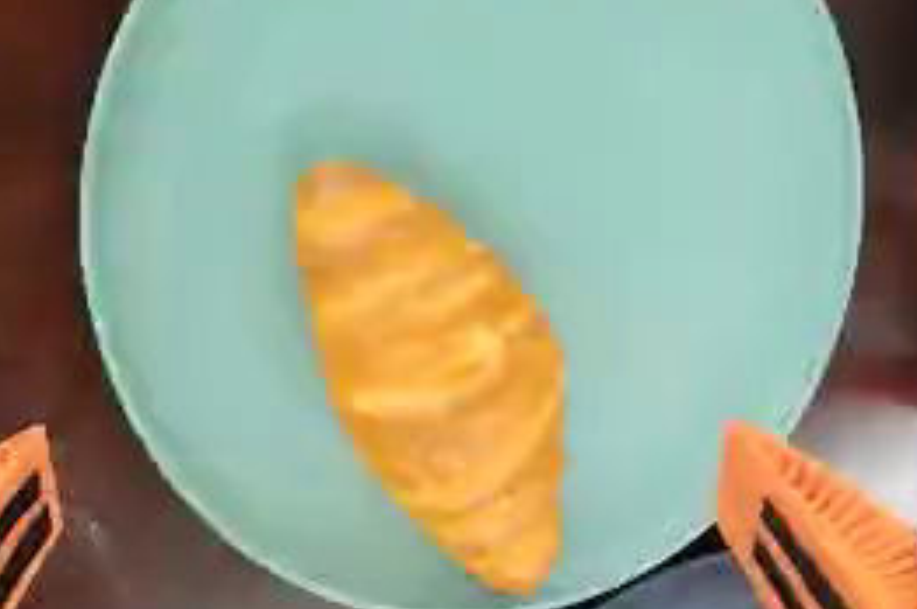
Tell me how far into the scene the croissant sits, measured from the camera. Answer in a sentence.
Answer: The image puts the croissant at a depth of 227 mm.
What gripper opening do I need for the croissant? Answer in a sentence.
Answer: A gripper closing on the croissant needs an opening of about 63 mm.
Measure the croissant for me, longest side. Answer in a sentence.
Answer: End to end, the croissant spans about 129 mm.
